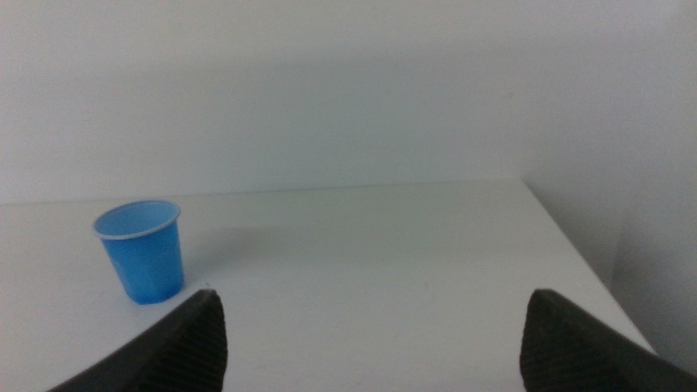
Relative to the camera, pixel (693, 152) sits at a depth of fifty-five centimetres.
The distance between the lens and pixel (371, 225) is fifty-six centimetres.
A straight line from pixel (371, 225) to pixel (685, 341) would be forty centimetres long.
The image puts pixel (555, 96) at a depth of sixty-one centimetres.
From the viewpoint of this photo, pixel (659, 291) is sixty-two centimetres away.
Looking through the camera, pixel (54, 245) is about fifty-seven centimetres away.
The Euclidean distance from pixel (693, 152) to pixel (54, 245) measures seventy-three centimetres.
